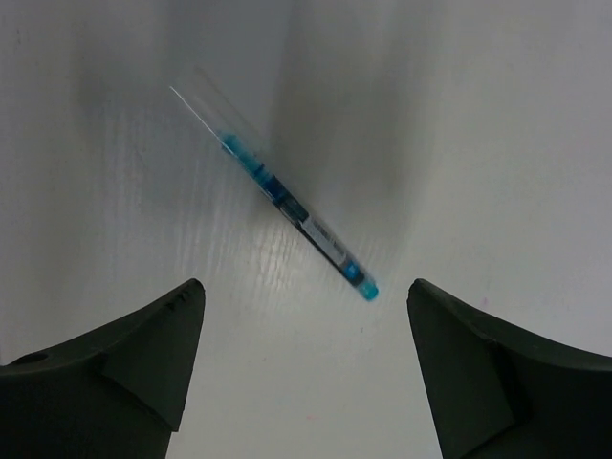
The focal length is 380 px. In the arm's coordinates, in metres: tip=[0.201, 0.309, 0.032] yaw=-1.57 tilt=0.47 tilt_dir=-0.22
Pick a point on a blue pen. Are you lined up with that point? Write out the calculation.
Blue pen: pixel (296, 206)
Where the gripper would land: (296, 245)
Error right in the picture ~ 0.001 m
Error up in the picture ~ 0.022 m
Picture right, in the arm's axes = (cos(yaw), sin(yaw)) = (cos(-1.57), sin(-1.57)) = (0.001, -1.000)
Picture up, in the arm's axes = (-sin(yaw), cos(yaw)) = (1.000, 0.001)
Move = error right * picture right + error up * picture up = 0.001 * (0.001, -1.000) + 0.022 * (1.000, 0.001) = (0.022, -0.001) m
Goal = tip + move = (0.201, 0.309) + (0.022, -0.001) = (0.223, 0.308) m
Length of the move = sqrt(0.022**2 + (-0.001)**2) = 0.022 m
Lined up (within 0.02 m)? 0.022 >= 0.02, so no
